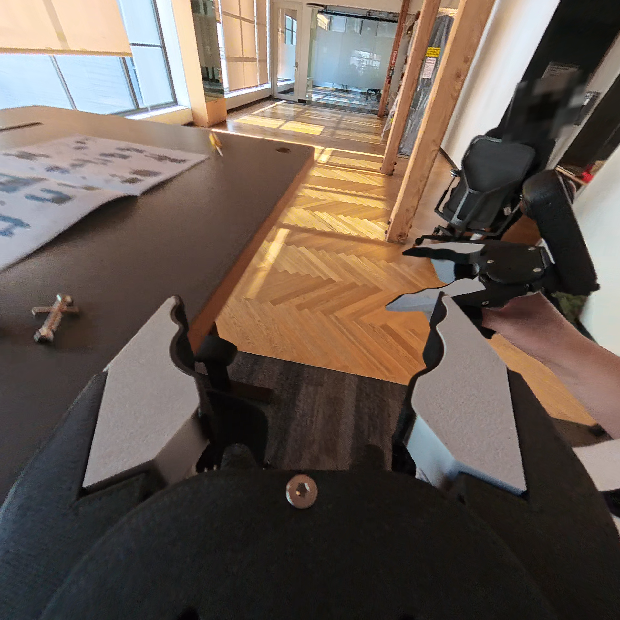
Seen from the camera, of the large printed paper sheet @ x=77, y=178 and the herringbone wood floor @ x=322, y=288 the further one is the herringbone wood floor.
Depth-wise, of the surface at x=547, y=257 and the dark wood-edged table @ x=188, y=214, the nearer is the surface at x=547, y=257.
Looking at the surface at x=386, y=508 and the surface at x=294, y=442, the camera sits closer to the surface at x=386, y=508.
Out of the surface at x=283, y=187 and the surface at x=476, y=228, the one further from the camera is the surface at x=476, y=228.
